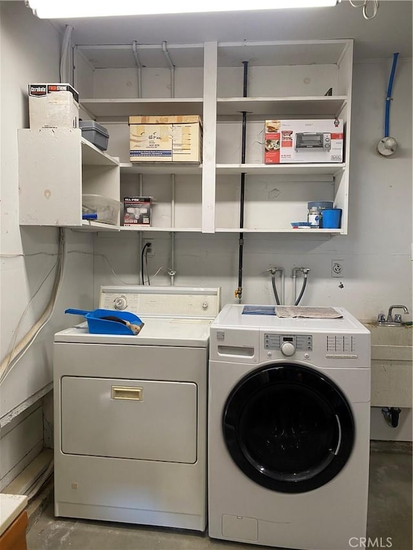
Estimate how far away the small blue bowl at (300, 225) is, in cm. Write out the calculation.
Endpoints: (290, 225), (309, 225)
Real size: about 11.5 cm
Size in the image = 309 - 290 = 19 px
Focal length: about 380 px
Depth = focal length * real size / size in the image = 380 * 11.5 / 19 = 230.0 cm
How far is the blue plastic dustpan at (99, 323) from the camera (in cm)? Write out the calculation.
Endpoints: (65, 313), (137, 316)
Real size: about 35.8 cm
Size in the image = sqrt((137 - 65)^2 + (316 - 313)^2) = 72 px
Depth = focal length * real size / size in the image = 380 * 35.8 / 72 = 188.9 cm
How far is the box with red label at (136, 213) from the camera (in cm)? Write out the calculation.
Endpoints: (137, 196), (137, 225)
Real size: about 18.1 cm
Size in the image = 225 - 196 = 29 px
Depth = focal length * real size / size in the image = 380 * 18.1 / 29 = 237.2 cm
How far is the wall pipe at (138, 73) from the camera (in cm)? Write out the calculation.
Endpoints: (135, 41), (141, 98)
Real size: about 38.0 cm
Size in the image = sqrt((141 - 135)^2 + (98 - 41)^2) = 57 px
Depth = focal length * real size / size in the image = 380 * 38.0 / 57 = 253.3 cm
